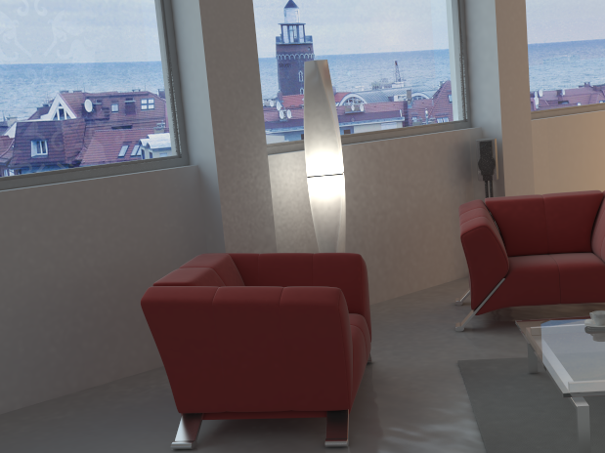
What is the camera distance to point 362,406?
4292 millimetres

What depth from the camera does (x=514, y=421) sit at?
3.90 metres

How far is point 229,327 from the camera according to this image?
3.87 meters

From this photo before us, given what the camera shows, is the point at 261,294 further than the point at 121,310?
No

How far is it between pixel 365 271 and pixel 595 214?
2.04 meters

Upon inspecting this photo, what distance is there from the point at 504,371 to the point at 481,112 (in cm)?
309

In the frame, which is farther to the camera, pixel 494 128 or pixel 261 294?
pixel 494 128

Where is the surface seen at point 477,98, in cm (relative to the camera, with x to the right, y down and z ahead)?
(143, -105, 718)

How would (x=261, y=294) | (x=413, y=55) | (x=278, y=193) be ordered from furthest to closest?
(x=413, y=55) > (x=278, y=193) > (x=261, y=294)

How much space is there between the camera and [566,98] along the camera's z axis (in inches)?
322

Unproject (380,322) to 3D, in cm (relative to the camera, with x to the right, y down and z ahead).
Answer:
(53, 66, 591)

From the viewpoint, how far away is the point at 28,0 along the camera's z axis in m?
4.81

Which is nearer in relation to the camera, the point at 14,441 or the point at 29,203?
the point at 14,441

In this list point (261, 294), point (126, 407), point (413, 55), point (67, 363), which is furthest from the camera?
point (413, 55)

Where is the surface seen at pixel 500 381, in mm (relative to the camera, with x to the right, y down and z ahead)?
(1022, 799, 4472)

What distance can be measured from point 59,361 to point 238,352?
1.47 meters

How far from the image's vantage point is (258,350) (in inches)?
153

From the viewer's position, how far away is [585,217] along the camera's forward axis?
19.3 ft

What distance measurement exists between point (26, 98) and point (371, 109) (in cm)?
269

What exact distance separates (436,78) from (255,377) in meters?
3.82

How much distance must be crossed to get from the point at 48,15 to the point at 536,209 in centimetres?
339

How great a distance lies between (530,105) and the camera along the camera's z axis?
23.9 feet

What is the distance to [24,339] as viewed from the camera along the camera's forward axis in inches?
186
